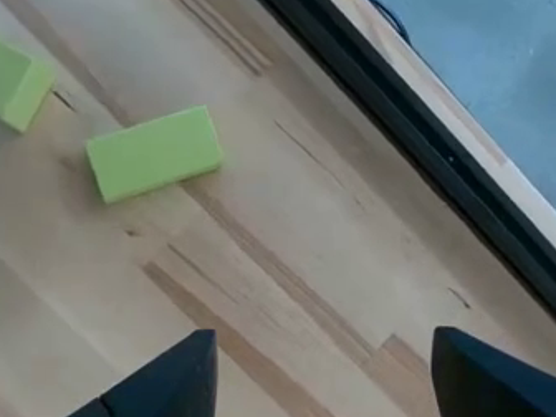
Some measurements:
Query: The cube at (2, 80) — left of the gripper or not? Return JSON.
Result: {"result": true}
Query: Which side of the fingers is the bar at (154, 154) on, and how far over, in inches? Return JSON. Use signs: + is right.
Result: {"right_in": -2.8}
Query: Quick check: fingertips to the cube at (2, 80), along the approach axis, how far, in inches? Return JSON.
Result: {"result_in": 5.9}
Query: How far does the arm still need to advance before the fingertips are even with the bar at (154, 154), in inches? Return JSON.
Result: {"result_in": 6.3}
